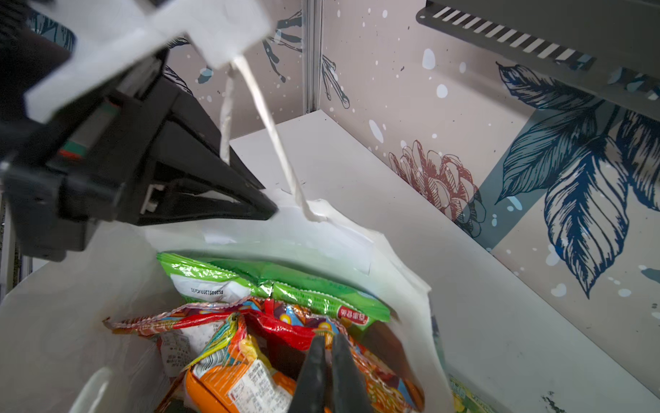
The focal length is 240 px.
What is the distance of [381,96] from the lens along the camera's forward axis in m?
0.591

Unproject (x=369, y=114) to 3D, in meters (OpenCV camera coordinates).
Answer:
(0.103, -0.226, 0.645)

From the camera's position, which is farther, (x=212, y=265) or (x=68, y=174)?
(x=212, y=265)

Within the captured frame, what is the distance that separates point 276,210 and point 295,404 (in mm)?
116

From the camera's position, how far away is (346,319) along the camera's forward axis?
17.3cm

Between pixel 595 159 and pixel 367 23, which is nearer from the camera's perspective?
pixel 595 159

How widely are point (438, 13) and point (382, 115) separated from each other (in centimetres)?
31.6

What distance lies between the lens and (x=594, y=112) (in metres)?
0.324

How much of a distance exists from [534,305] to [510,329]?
73 mm

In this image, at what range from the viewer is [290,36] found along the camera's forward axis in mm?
655

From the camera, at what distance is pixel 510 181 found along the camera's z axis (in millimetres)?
437

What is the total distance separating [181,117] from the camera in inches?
4.77

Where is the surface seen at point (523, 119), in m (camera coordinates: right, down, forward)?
(0.306, -0.128, 0.388)

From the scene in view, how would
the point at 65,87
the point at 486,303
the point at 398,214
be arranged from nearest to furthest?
the point at 65,87
the point at 486,303
the point at 398,214

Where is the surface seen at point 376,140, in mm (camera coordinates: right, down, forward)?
(124, -165, 657)

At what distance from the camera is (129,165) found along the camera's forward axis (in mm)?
93

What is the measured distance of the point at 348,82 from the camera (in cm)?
66.0

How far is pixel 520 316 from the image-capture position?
421 millimetres

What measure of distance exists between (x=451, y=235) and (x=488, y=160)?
15.3cm

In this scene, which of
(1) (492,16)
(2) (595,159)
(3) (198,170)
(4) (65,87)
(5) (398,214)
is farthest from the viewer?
(5) (398,214)

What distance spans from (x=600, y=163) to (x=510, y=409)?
341 millimetres

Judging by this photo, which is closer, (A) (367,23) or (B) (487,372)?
(B) (487,372)

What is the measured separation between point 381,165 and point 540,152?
31.8 centimetres
